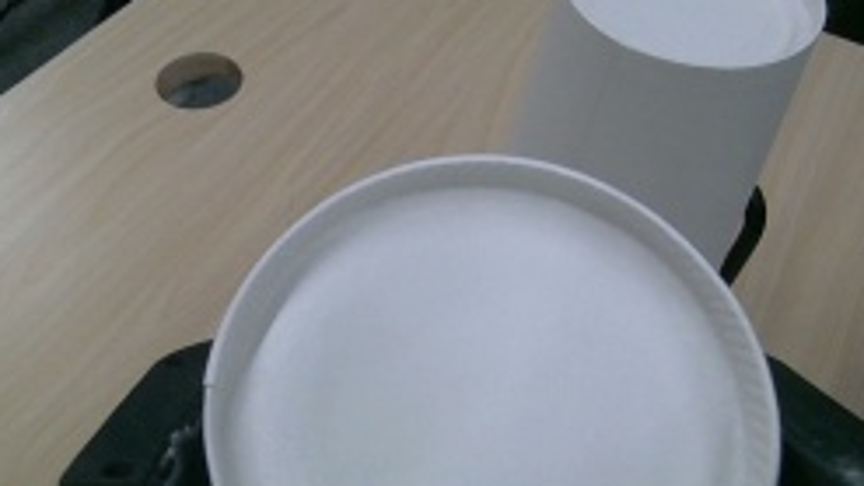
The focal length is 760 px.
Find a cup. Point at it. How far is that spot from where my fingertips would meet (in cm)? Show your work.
Where the fingertips would meet: at (453, 393), depth ≈ 11.4 cm
Cup: at (683, 22), depth ≈ 14.8 cm
Forward = object depth - fingertip depth = 14.8 - 11.4 = 3.4 cm
Right of the fingertips ≈ 4.8 cm
Down from the fingertips ≈ -7.1 cm
Distance = sqrt(forward^2 + right^2 + down^2) = sqrt(3.4^2 + 4.8^2 + (-7.1)^2) = 9.2 cm
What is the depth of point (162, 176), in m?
0.392
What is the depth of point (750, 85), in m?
0.144
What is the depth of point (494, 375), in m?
0.079
